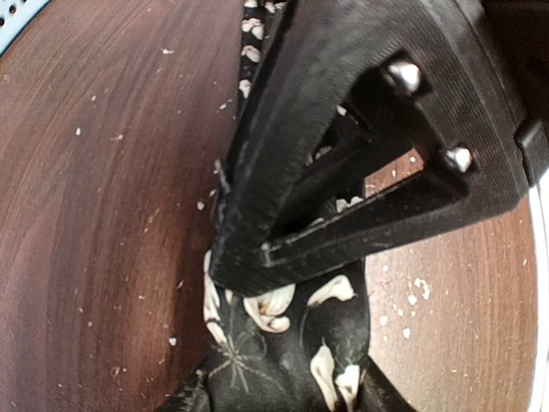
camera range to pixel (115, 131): 118 mm
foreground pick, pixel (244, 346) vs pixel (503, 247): pixel (244, 346)
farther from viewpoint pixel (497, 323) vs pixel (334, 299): pixel (497, 323)
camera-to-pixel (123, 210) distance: 108 mm
